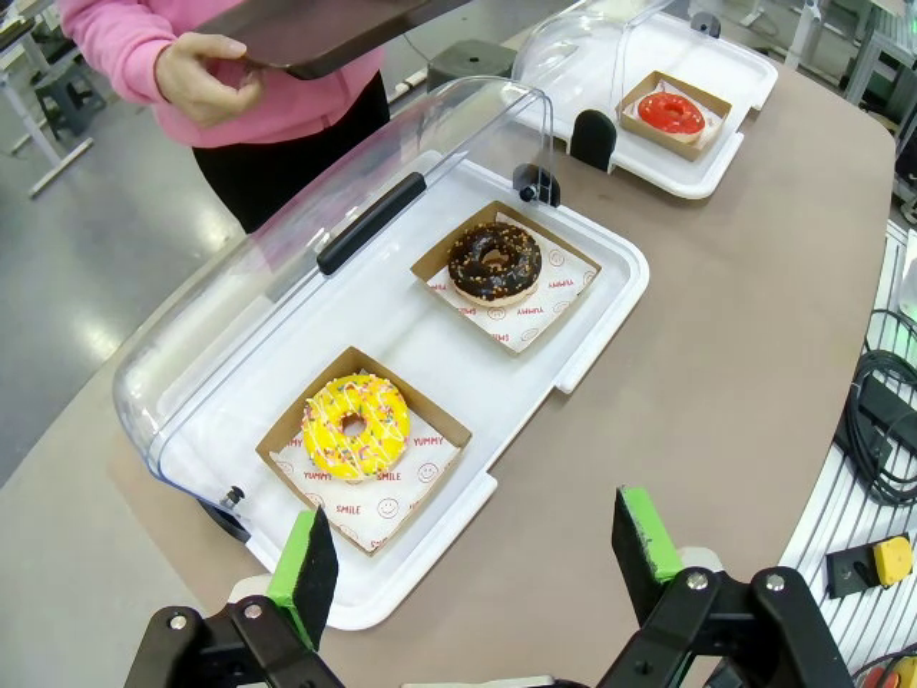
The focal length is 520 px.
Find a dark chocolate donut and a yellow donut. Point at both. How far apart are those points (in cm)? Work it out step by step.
Dark chocolate donut: at (489, 280), depth ≈ 49.0 cm
Yellow donut: at (370, 400), depth ≈ 43.3 cm
Gap in the image plane ≈ 15.1 cm
Depth gap = 49.0 − 43.3 = 5.7 cm
Straight-line distance = √(gap in the image plane² + depth gap²) = √(15.1² + 5.7²) = 16.1 cm
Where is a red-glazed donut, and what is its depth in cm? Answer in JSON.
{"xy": [669, 113], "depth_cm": 59.4}
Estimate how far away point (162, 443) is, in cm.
28.4
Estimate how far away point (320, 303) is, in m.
0.528
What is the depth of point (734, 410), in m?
0.447
